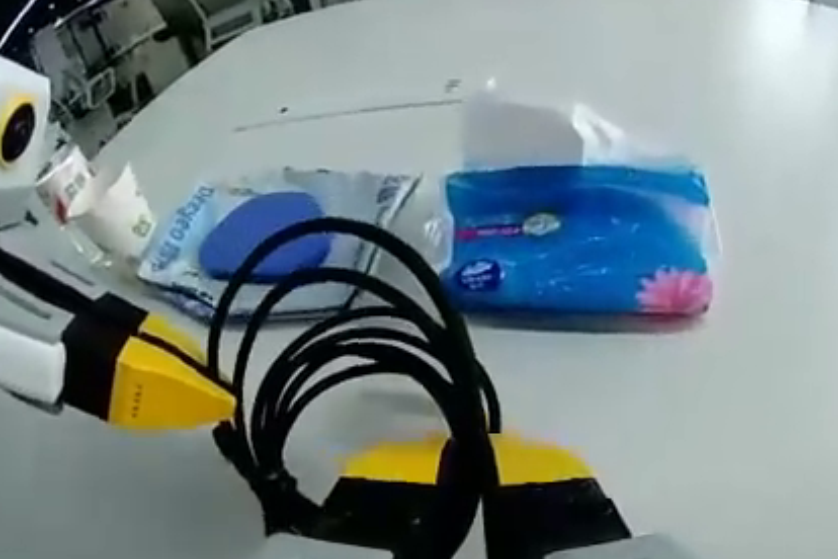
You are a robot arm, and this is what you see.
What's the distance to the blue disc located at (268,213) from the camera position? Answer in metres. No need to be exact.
0.29 metres
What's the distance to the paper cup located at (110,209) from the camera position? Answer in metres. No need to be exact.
0.25 metres
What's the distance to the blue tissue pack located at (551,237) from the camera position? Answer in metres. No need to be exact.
0.21 metres
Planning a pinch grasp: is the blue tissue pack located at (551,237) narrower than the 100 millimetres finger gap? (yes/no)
yes
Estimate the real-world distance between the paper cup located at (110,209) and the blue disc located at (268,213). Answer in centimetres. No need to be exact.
13 centimetres
